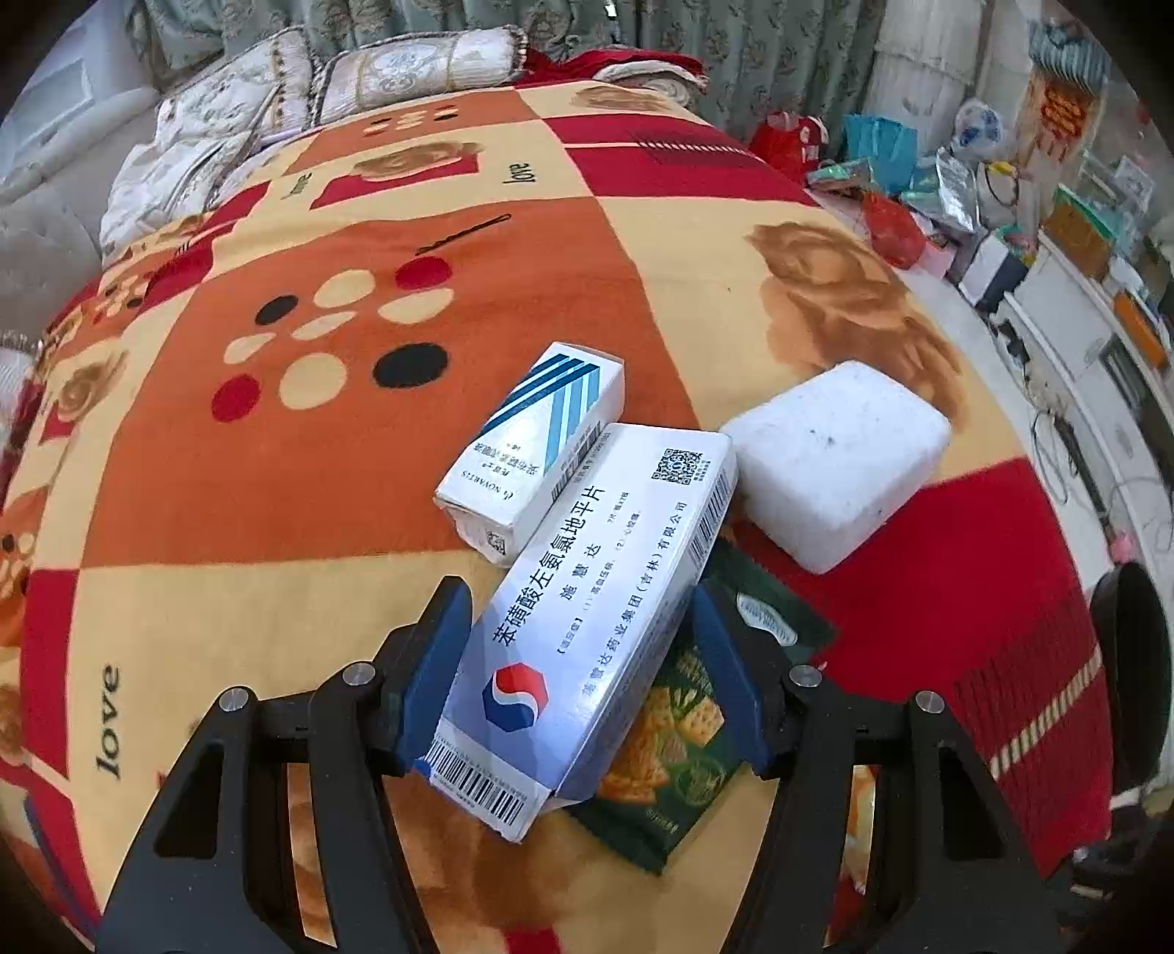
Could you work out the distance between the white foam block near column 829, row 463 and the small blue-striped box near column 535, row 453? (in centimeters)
The white foam block near column 829, row 463 and the small blue-striped box near column 535, row 453 are 9.2 centimeters apart.
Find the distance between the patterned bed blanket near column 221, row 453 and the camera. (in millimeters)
The estimated depth of the patterned bed blanket near column 221, row 453 from the camera is 163 millimeters.
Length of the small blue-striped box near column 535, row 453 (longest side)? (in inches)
Judging from the image, the small blue-striped box near column 535, row 453 is about 3.0 inches long.
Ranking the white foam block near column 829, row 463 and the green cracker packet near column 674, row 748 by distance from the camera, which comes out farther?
Ranking the white foam block near column 829, row 463 and the green cracker packet near column 674, row 748 by depth, the farther comes out as the white foam block.
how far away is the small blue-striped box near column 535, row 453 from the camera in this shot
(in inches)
The range from the camera to the small blue-striped box near column 535, row 453 is 5.1 inches.
